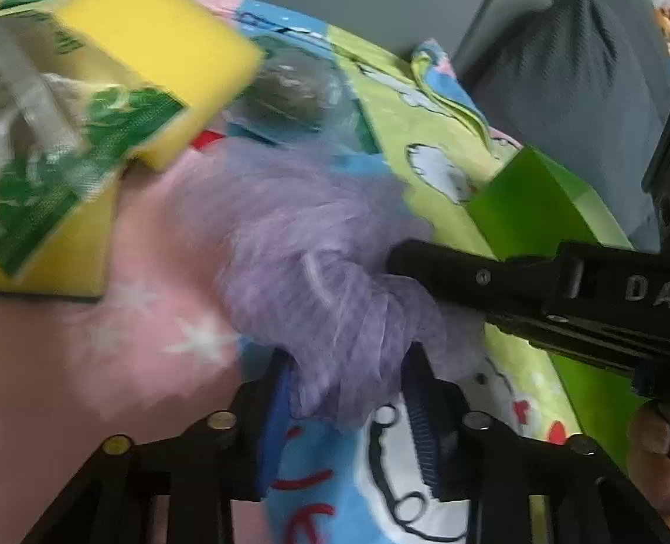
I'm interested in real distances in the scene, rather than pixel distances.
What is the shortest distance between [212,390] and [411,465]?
0.08 m

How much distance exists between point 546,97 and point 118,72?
21.33 inches

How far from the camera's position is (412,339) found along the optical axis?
11.1 centimetres

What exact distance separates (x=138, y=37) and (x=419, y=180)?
0.21m

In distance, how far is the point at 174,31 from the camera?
4.35 inches

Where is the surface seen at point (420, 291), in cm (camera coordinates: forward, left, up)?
(11.6, -2.8, -0.7)

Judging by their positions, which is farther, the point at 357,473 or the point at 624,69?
the point at 624,69

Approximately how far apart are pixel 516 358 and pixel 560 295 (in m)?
0.14

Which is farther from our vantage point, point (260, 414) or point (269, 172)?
point (269, 172)

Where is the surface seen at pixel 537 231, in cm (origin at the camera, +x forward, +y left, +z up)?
(22.1, -14.0, 2.7)

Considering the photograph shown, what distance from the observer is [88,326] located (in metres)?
0.10

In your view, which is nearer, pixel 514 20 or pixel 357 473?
pixel 357 473

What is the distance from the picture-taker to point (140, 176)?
149 mm

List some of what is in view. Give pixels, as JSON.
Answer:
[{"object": "purple mesh bath puff", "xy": [307, 246]}, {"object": "colourful cartoon blanket", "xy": [31, 375]}]

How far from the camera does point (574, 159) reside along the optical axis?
47.6 centimetres

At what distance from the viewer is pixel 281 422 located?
92 millimetres

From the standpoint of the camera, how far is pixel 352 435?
0.414ft

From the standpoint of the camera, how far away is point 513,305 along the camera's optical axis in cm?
10.0
